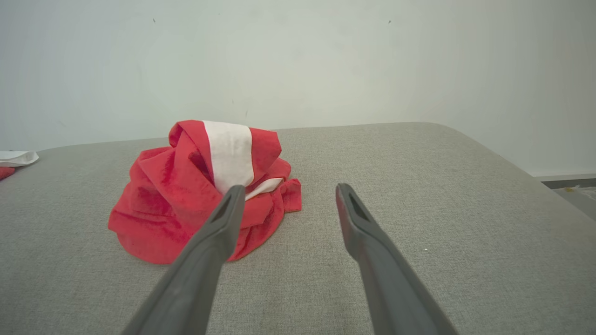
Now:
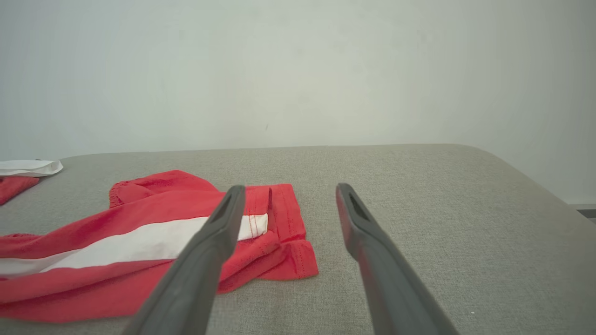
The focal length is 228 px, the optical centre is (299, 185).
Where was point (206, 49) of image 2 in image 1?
[180, 36]
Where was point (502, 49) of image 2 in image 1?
[462, 32]
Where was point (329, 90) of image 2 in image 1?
[304, 75]
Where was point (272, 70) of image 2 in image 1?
[247, 55]
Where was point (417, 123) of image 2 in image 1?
[388, 105]
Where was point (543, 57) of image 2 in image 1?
[499, 39]
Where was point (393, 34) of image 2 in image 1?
[361, 19]
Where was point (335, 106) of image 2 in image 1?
[310, 91]
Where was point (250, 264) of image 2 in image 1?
hidden
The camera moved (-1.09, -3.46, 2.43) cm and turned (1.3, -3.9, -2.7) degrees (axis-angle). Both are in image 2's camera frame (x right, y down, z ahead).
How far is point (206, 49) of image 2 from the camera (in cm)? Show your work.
Match in image 1: (180, 36)
Lens distortion: small
With the camera's turn undone = (180, 36) rotated by (-1.3, 3.9, 2.7) degrees = (207, 43)
Disparity in y = 43 − 49 = -6 px, too small to triangulate
Depth ≈ 57.5 cm
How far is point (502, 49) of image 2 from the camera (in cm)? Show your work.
Match in image 1: (462, 32)
Lens distortion: too large to triangulate
Depth ≈ 51.6 cm
